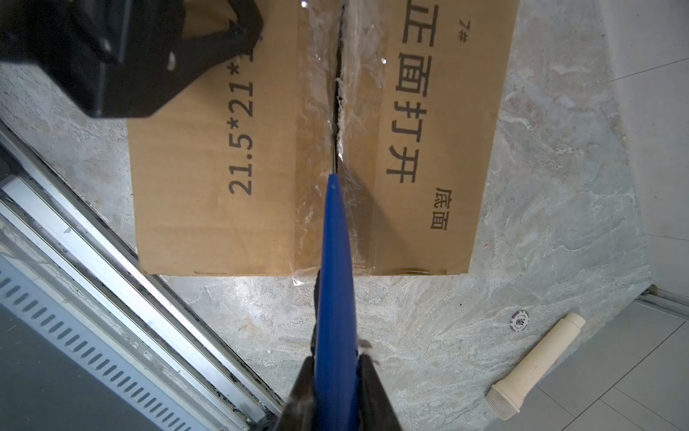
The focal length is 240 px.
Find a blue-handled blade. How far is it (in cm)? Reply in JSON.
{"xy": [336, 382], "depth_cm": 7.0}
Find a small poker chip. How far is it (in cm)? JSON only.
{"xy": [520, 318], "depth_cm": 45.0}
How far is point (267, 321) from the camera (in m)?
0.346
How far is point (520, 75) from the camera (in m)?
0.352
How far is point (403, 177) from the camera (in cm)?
15.2
